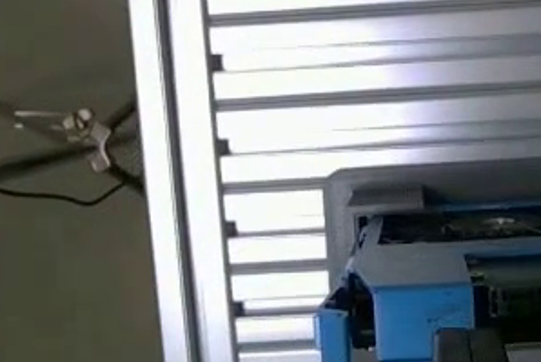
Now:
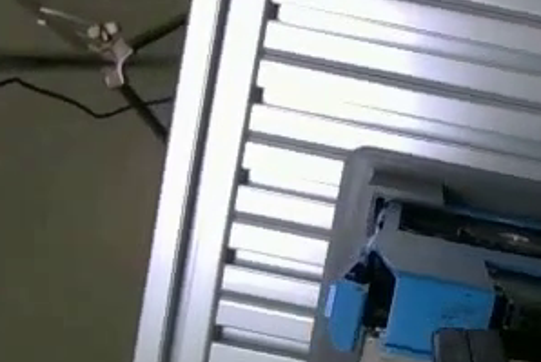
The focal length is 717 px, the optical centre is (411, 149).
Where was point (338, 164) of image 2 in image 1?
[317, 194]
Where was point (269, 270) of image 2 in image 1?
[278, 313]
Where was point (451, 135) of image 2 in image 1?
[424, 136]
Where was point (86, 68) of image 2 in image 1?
[70, 159]
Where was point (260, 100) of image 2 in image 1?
[227, 152]
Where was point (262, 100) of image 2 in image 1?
[229, 151]
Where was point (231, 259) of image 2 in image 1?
[240, 311]
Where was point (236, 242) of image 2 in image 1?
[241, 294]
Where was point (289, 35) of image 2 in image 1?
[239, 81]
